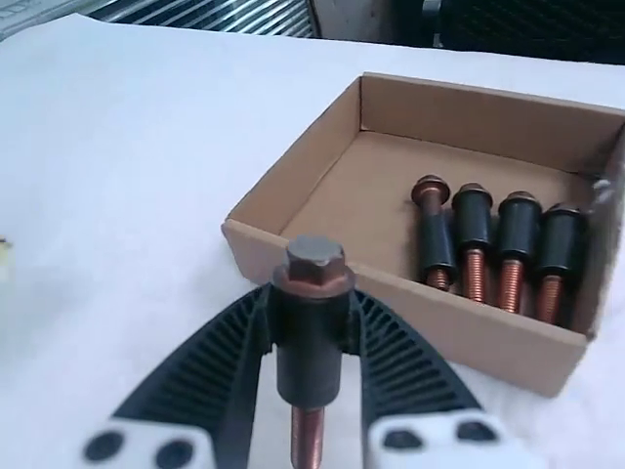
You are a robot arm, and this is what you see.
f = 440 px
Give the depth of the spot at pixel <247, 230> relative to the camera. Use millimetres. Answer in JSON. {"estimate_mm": 195}
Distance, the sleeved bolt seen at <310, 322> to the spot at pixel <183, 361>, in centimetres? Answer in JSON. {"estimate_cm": 3.3}
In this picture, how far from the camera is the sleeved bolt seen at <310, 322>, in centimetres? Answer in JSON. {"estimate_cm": 11.5}
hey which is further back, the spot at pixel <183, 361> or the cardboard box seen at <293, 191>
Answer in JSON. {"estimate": "cardboard box seen at <293, 191>"}
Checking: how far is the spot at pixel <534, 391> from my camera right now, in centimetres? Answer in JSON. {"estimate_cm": 17.1}
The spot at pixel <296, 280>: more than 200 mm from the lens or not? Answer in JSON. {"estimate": false}
